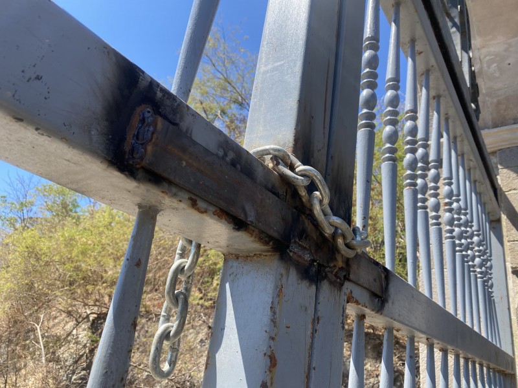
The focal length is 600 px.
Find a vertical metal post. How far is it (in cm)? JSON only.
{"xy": [423, 186], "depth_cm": 155.8}
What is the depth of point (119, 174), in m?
0.649
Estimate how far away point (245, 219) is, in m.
0.744
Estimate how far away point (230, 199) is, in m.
0.730
